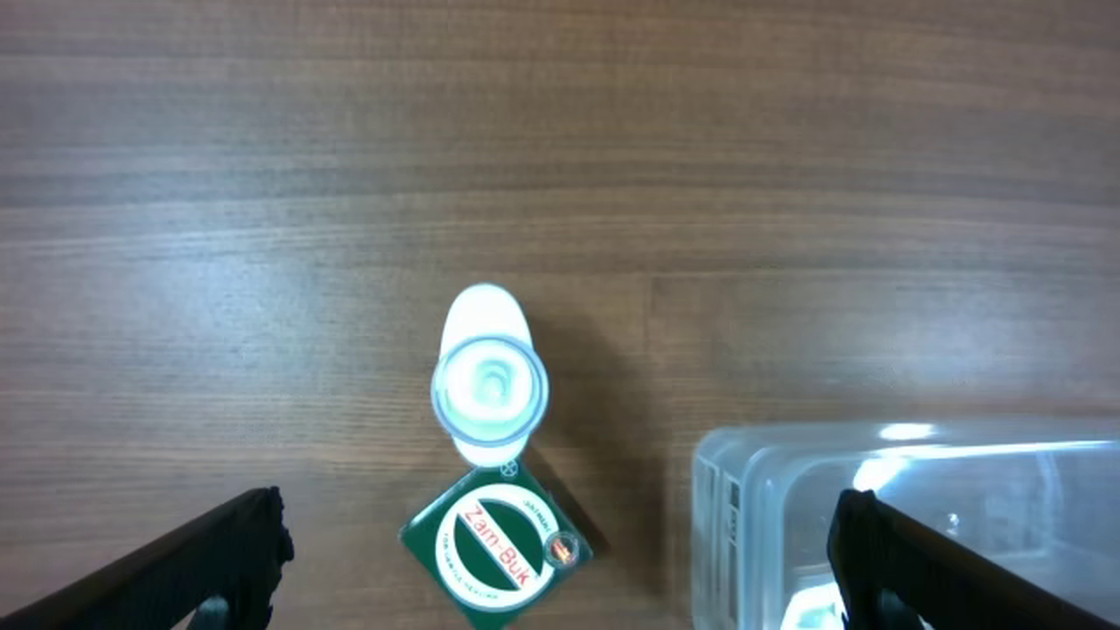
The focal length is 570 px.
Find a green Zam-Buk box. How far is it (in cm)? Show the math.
Position in the image: (492, 539)
Opposite edges: (441, 587), (550, 498)
Size in pixels = √((550 − 441)² + (587 − 498)²) = 141 px
Real size ≈ 6.2 cm
Distance from the camera = focal length × real size ÷ size in pixels = 570 × 6.2 ÷ 141 = 25.1 cm
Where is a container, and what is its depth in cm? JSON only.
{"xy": [1008, 480], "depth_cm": 31.3}
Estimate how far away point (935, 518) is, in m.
0.308
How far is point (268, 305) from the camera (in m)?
0.273
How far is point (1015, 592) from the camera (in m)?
0.061
